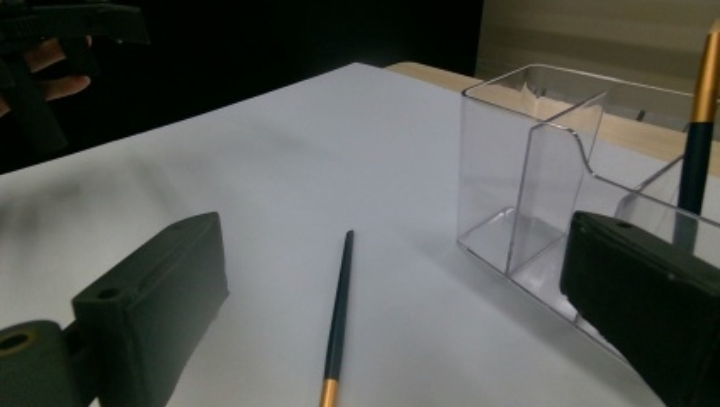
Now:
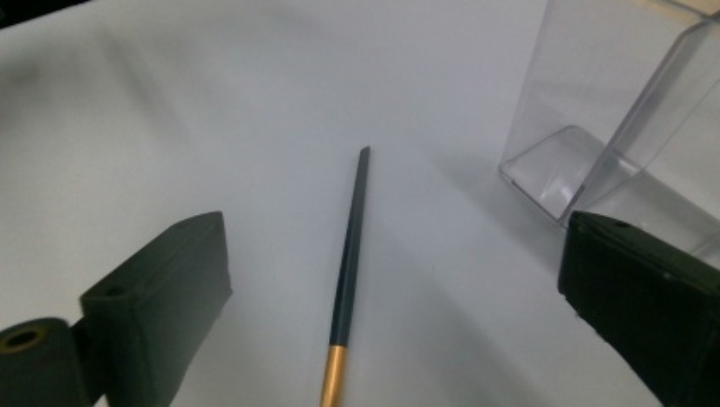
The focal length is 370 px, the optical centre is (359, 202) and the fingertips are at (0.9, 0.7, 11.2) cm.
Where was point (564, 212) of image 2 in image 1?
[506, 268]
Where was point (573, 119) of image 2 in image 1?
[508, 202]
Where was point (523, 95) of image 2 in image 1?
[461, 185]
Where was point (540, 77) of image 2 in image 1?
[471, 173]
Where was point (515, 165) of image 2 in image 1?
[469, 237]
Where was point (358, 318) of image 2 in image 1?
[347, 361]
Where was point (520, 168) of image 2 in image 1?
[473, 239]
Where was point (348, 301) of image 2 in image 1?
[339, 341]
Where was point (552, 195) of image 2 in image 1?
[500, 256]
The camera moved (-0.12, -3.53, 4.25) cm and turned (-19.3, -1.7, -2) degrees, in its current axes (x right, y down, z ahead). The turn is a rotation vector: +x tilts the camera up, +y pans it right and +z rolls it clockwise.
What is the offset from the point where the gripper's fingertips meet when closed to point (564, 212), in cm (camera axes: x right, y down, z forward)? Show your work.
Same point in image 1: (506, 268)
Lens distortion: small
With the camera's turn undone = (506, 268) rotated by (19.3, 1.7, 2) degrees = (518, 148)
Parallax in y = 148 − 212 = -64 px
Pixels from centre = 148 − 202 = -54 px
Depth = (focal length × move down − pixels from centre × move ahead) / parallax = (370 × (-3.53) − (-54) × 4.25) / (-64) = (-1306.1 − (-229.5)) / (-64) = -1076.6 / (-64) = 16.8 cm
Right of the camera = (x − centre x) × depth / focal length = (564 − 359) × 16.8 / 370 = 9.3 cm
Down from the camera = (y − centre y) × depth / focal length = (212 − 202) × 16.8 / 370 = 0.5 cm
Offset = (right, down, depth) − fingertips = (9.3, 0.5, 16.8) − (0.9, 0.7, 11.2) = (8.4, -0.2, 5.6) cm
Between the fingers? no
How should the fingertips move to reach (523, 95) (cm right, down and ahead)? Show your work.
Same point in image 1: (461, 185)
Lens distortion: small
With the camera's turn undone = (461, 185) rotated by (19.3, 1.7, 2) degrees = (484, 57)
Parallax in x = 484 − 523 = -39 px
Pixels from centre = 484 − 359 = 125 px
Depth = (focal length × move right − pixels from centre × move ahead) / parallax = (370 × (-0.12) − 125 × 4.25) / (-39) = (-44.4 − 531.25) / (-39) = -575.65 / (-39) = 14.8 cm
Right of the camera = (x − centre x) × depth / focal length = (523 − 359) × 14.8 / 370 = 6.6 cm
Down from the camera = (y − centre y) × depth / focal length = (95 − 202) × 14.8 / 370 = -4.3 cm
Offset = (right, down, depth) − fingertips = (6.6, -4.3, 14.8) − (0.9, 0.7, 11.2) = (5.7, -5.0, 3.6) cm
Between the fingers? no
